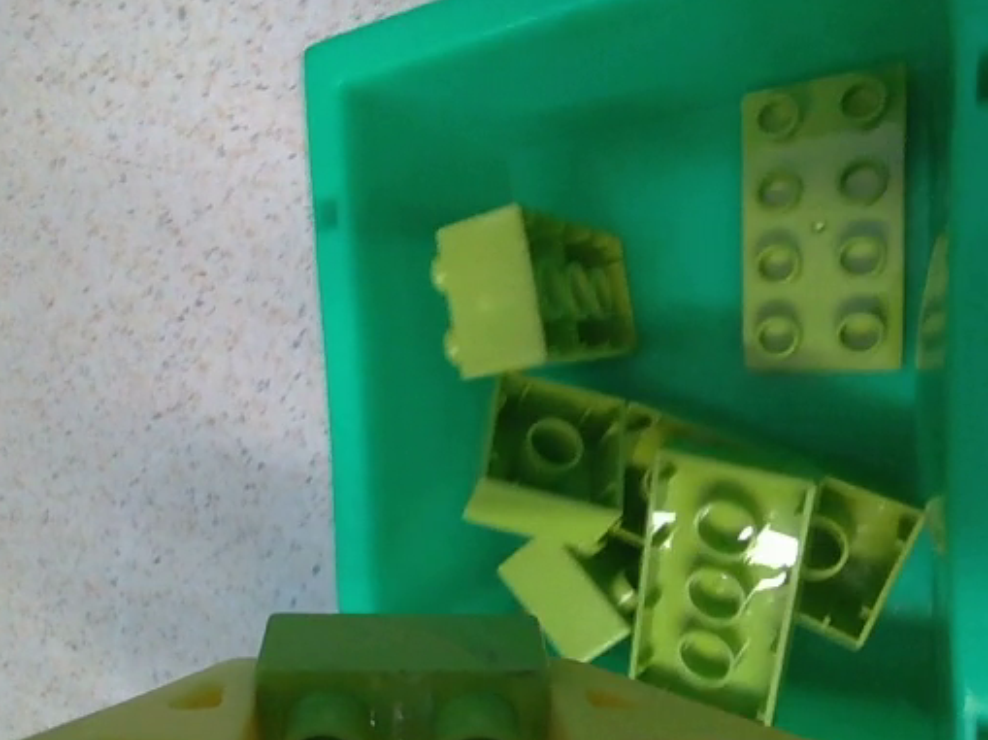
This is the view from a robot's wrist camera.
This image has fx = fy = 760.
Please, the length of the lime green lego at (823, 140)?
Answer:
~2.5 inches
